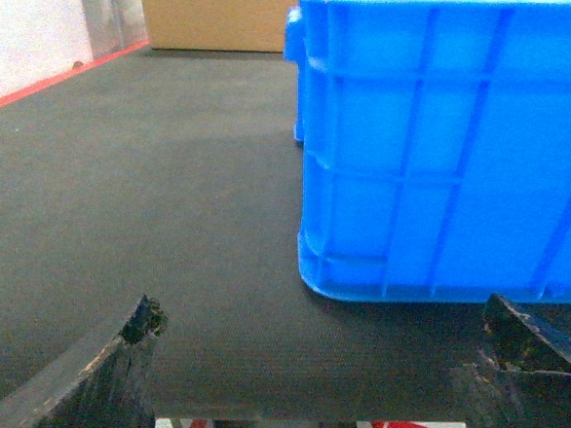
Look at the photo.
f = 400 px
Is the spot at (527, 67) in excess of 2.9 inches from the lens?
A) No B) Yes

B) Yes

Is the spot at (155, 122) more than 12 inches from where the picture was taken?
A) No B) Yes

B) Yes

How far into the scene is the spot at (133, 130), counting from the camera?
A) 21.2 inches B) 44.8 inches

A) 21.2 inches

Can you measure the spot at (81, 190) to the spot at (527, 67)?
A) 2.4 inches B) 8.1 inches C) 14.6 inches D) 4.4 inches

C) 14.6 inches

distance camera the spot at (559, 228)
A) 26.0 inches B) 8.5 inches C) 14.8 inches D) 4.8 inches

B) 8.5 inches

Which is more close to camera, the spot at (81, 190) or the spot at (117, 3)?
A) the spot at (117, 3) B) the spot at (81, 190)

B) the spot at (81, 190)

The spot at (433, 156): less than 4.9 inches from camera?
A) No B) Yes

A) No

